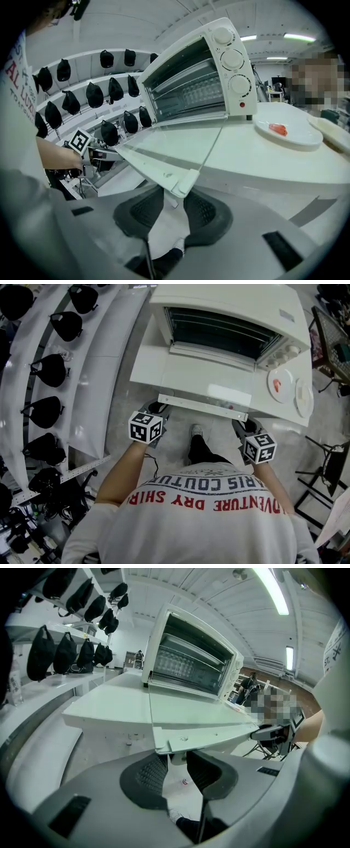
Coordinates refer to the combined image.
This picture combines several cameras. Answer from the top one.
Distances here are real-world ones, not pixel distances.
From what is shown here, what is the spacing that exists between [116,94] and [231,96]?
0.977 meters

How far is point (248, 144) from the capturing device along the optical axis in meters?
0.102

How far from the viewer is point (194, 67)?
19.8 cm

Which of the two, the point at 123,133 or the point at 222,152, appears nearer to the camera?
the point at 222,152

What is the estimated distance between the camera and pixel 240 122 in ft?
0.597

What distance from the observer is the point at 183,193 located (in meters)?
0.079

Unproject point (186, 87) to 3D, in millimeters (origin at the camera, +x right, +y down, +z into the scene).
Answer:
(71, -332, 446)

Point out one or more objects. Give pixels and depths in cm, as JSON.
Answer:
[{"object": "small red lamp", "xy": [241, 104], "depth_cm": 15.0}]

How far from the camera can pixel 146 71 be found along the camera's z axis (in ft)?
0.874

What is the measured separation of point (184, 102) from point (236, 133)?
0.454 metres

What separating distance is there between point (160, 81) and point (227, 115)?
0.311 meters

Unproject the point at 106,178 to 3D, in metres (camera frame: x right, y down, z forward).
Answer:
(-1.134, 0.600, 1.063)

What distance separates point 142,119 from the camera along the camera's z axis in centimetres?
91.7

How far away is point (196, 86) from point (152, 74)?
0.839 feet

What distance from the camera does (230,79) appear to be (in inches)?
5.45

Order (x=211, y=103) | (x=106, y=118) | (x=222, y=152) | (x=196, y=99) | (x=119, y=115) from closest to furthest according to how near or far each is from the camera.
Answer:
(x=222, y=152)
(x=211, y=103)
(x=196, y=99)
(x=106, y=118)
(x=119, y=115)

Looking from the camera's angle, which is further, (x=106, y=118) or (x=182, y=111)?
(x=106, y=118)

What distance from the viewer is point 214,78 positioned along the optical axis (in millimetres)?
328
